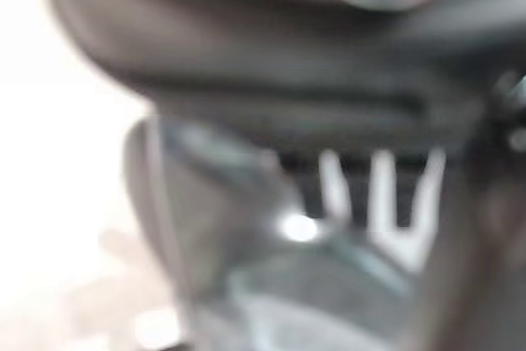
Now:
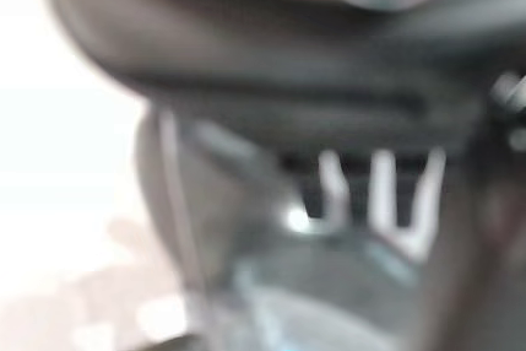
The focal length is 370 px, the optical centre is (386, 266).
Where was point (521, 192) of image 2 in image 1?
on the gripper
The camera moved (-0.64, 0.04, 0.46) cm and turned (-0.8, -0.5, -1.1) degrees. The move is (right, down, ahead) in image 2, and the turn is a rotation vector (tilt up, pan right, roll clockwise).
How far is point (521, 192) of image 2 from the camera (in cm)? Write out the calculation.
In image 1: it moves with the camera, so can't triangulate
Estimated depth ≈ 5.4 cm
